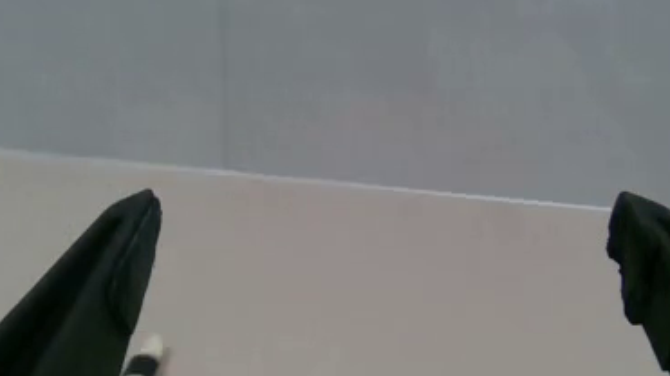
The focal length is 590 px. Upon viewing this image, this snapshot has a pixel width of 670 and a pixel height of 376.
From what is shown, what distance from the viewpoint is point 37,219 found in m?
0.639

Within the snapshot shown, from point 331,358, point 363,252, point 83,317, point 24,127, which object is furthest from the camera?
point 24,127

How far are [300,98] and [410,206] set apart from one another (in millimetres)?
187

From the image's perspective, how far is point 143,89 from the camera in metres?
0.754

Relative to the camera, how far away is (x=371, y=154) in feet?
2.447

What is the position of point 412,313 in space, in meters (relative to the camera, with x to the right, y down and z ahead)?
(0.069, 0.112, 0.521)

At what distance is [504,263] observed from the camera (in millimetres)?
599

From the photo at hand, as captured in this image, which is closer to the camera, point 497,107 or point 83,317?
point 83,317

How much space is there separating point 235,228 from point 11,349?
556mm

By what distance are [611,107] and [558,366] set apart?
1.132 ft

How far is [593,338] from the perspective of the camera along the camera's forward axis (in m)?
0.505

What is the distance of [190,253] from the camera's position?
586mm

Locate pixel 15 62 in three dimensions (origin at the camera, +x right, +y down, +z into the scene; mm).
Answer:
(-402, -157, 763)

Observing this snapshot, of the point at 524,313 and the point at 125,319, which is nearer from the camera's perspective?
the point at 125,319

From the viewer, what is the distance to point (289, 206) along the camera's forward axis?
26.88 inches

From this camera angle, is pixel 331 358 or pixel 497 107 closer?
pixel 331 358

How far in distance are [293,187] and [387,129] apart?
0.441 ft

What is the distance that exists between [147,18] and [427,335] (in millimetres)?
488

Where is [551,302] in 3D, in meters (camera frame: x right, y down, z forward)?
(0.203, 0.108, 0.545)

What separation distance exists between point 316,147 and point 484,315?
12.68 inches

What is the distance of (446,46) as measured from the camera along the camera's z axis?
672 millimetres

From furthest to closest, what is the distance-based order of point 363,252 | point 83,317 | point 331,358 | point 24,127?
point 24,127
point 363,252
point 331,358
point 83,317

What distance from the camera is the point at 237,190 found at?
2.344 feet
